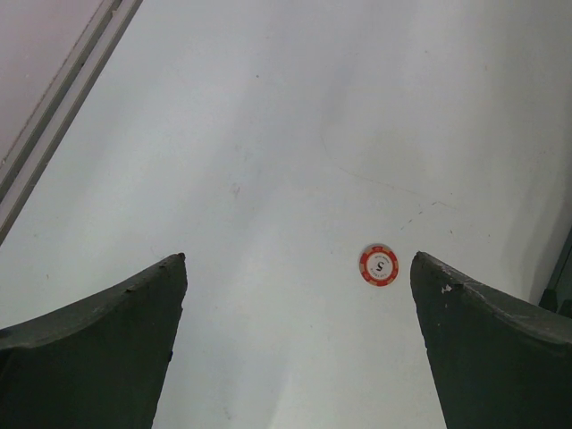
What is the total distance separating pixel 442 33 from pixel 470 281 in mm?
433

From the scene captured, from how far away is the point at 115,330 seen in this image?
0.095 meters

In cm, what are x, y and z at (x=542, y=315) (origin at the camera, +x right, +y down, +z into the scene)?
(5.8, 2.3, 8.4)

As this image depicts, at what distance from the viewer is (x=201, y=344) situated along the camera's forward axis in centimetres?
34.9

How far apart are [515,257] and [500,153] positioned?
0.118 meters

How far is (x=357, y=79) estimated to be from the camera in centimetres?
42.2

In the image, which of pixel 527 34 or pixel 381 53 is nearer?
pixel 381 53

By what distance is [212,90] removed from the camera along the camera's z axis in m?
0.400

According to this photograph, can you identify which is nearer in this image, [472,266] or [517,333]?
[517,333]

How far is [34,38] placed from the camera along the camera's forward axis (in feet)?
1.233

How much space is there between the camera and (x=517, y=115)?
0.436m

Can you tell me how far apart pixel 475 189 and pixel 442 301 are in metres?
0.341

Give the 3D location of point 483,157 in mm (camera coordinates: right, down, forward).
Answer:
(220, -63, 419)

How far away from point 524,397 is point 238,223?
0.317 metres

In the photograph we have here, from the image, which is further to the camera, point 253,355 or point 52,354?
point 253,355

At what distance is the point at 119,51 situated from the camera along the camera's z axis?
398 millimetres

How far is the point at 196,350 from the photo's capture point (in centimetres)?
34.7

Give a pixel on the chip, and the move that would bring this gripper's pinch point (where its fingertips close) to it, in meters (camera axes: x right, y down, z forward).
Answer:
(378,265), offset (0.088, 0.032, 0.231)
